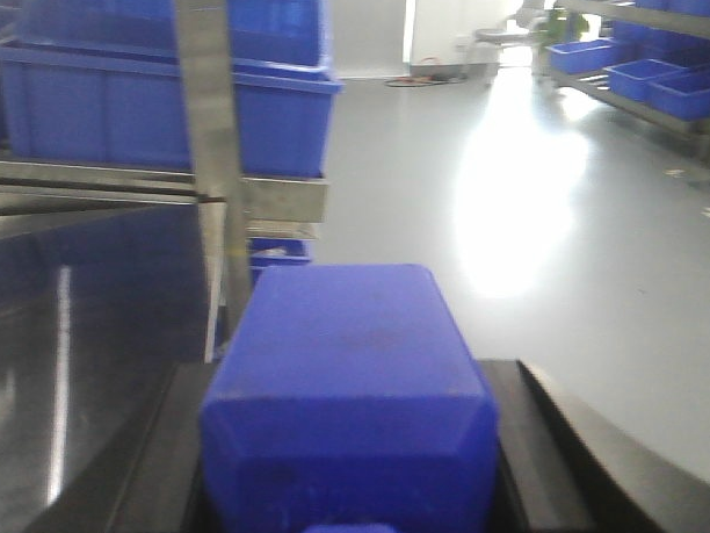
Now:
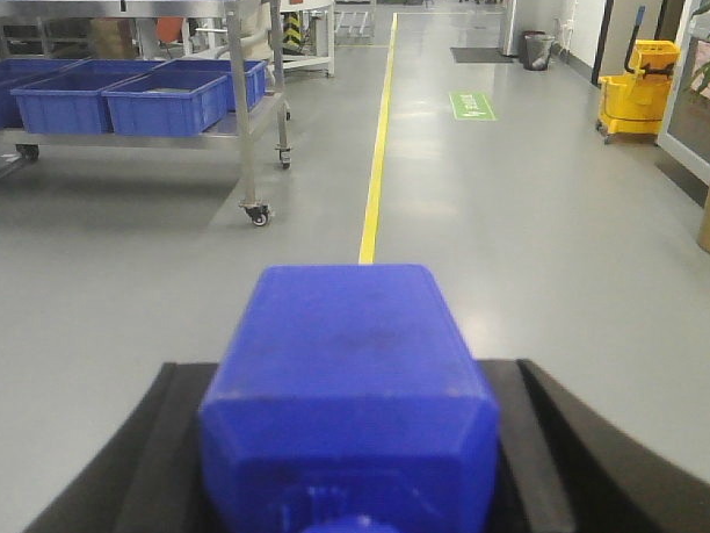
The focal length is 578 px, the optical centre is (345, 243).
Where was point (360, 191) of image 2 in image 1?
[444, 180]
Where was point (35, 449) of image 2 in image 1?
hidden
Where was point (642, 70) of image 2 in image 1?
out of view
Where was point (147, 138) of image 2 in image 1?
hidden
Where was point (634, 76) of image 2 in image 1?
out of view
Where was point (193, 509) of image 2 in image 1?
on the gripper
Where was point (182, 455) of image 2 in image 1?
on the gripper
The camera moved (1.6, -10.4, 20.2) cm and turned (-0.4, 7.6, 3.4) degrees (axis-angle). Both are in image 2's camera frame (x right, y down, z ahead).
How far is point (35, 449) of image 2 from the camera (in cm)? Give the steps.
Same point in image 1: hidden, so can't triangulate
Estimated depth ~ 135.8 cm
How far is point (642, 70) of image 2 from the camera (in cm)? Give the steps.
Same point in image 1: out of view, so can't triangulate
Estimated depth ~ 304.6 cm
